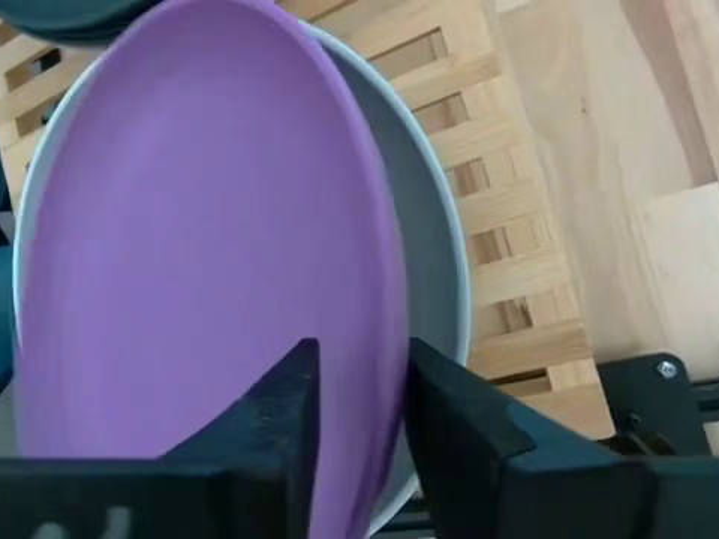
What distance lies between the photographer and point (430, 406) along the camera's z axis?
0.085 m

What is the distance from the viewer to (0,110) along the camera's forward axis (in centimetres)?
25.2

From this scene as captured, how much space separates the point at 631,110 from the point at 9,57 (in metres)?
0.374

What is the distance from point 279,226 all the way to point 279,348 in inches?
1.36

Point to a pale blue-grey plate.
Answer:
[432,285]

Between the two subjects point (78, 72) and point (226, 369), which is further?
point (78, 72)

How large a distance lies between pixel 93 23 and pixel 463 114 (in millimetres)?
147

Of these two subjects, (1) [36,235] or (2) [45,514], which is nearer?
(2) [45,514]

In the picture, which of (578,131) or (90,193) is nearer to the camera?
(90,193)

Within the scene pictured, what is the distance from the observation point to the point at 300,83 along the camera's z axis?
0.409 ft

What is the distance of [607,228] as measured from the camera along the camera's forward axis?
0.332 meters

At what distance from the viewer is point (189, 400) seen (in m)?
0.163

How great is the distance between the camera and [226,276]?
155 mm

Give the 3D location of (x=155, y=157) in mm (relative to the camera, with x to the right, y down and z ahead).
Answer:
(-77, -42, 178)

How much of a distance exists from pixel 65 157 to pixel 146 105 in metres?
0.047

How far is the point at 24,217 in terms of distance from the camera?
0.198 meters

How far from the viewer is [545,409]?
0.600 ft

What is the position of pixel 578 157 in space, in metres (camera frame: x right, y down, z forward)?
(0.145, -0.074, 0.335)
